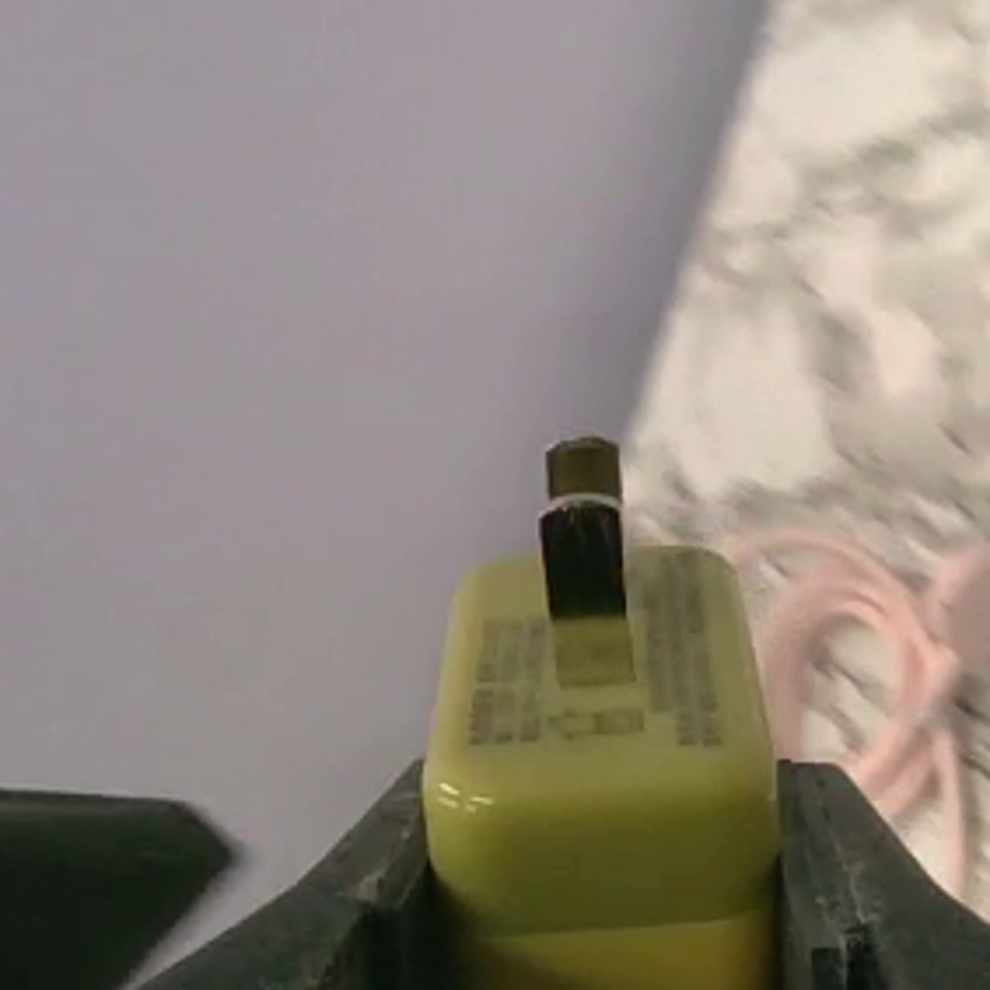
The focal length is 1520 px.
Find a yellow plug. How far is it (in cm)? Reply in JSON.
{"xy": [606, 904], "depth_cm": 11.4}
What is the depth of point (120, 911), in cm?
21.4
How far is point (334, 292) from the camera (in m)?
0.655
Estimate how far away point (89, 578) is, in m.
0.621
